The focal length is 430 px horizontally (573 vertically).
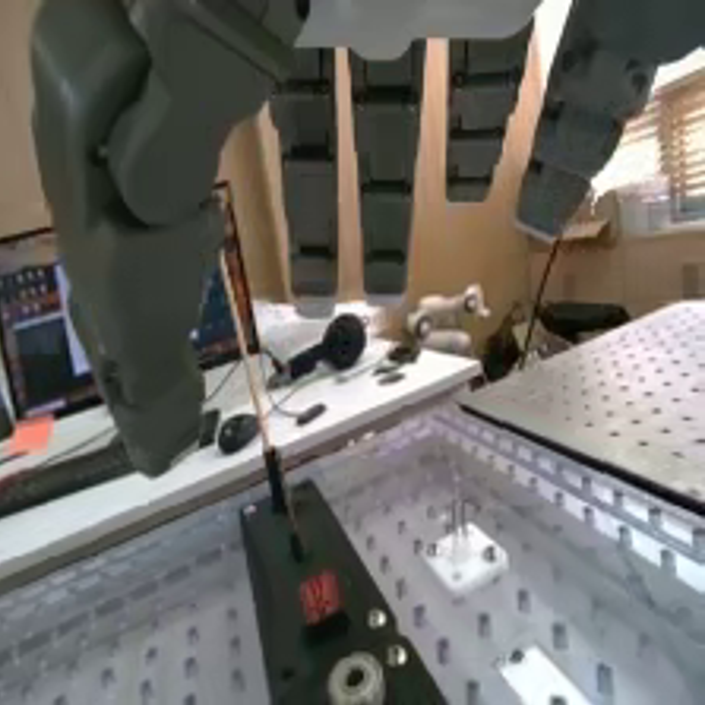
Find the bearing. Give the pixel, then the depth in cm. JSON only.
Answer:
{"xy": [355, 681], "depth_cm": 18.5}

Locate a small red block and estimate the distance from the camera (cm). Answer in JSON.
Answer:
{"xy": [320, 595], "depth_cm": 23.0}

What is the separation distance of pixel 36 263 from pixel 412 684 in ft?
3.543

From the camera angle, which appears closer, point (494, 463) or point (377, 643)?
point (377, 643)

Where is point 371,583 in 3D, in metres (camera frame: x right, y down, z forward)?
(0.011, 0.102, 0.254)

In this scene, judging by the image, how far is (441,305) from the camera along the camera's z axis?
273.4cm

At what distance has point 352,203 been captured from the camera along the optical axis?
2.674 m

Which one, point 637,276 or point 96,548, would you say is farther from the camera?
point 637,276

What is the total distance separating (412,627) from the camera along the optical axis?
0.228m

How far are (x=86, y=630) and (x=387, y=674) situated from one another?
224 mm

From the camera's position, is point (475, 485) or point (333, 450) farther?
point (333, 450)

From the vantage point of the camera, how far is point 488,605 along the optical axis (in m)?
0.227

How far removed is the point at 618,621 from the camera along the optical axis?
201 mm

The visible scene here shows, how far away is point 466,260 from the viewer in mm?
3153

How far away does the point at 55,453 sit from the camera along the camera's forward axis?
103.9 centimetres

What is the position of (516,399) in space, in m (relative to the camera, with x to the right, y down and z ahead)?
(0.177, 0.039, 0.465)

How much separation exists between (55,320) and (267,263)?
6.058 ft

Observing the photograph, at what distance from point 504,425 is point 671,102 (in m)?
2.790

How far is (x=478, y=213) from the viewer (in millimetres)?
3186
